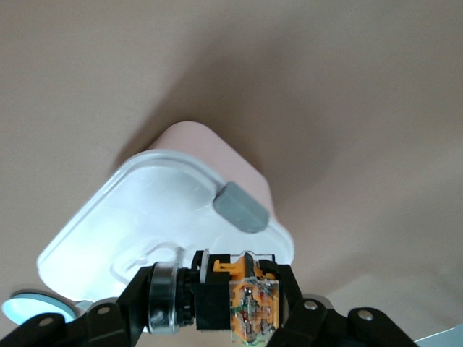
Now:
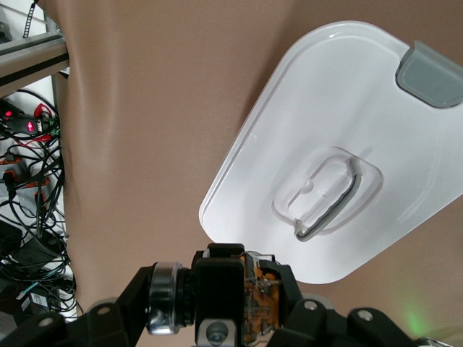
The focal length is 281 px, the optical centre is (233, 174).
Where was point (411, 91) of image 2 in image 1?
[224, 216]
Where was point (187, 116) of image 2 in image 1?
[59, 150]
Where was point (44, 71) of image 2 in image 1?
out of view
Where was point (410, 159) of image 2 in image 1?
hidden
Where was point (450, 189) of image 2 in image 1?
hidden
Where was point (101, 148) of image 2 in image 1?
out of view
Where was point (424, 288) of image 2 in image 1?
hidden
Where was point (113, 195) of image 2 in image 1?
out of view
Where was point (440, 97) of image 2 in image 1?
[243, 225]
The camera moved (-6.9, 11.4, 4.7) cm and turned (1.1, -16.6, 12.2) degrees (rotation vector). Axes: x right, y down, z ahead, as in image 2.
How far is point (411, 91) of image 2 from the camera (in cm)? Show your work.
Same point in image 1: (224, 216)
Lens distortion: small
Without the rotation = (224, 216) rotated by (-1.1, 16.6, -12.2) degrees = (317, 215)
Parallax in y = 215 - 91 = 124 px
Pixels from centre = 215 - 174 = 41 px
Depth = (focal length * move down - pixels from centre * move ahead) / parallax = (281 * 11.4 - 41 * 4.7) / 124 = (3203.4 - 192.7) / 124 = 3010.7 / 124 = 24.3 cm
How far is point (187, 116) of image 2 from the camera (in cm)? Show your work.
Same point in image 1: (59, 150)
Lens distortion: small
Without the rotation = (59, 150) rotated by (-1.1, 16.6, -12.2) degrees = (156, 183)
Parallax in y = 183 - 116 = 67 px
Pixels from centre = 183 - 174 = 9 px
Depth = (focal length * move down - pixels from centre * move ahead) / parallax = (281 * 11.4 - 9 * 4.7) / 67 = (3203.4 - 42.3) / 67 = 3161.1 / 67 = 47.2 cm
